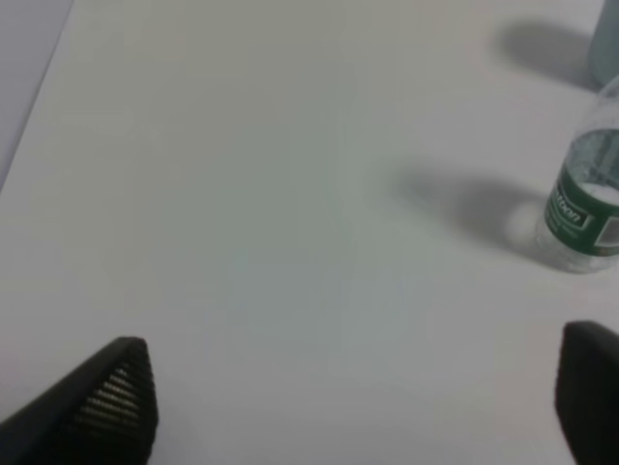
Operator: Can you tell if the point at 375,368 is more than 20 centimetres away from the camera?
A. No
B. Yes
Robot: B
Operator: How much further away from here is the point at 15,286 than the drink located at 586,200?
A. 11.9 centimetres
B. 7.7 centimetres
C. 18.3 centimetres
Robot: B
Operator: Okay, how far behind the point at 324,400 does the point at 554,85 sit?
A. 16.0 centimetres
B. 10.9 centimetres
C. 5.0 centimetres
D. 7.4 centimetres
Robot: A
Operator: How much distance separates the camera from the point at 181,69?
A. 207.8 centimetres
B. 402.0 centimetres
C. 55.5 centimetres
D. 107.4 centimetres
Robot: C
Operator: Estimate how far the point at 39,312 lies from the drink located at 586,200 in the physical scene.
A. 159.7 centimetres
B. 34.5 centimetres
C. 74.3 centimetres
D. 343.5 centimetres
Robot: B
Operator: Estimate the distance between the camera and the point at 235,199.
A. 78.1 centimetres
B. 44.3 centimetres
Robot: B
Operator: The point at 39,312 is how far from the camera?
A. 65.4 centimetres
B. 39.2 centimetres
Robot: B
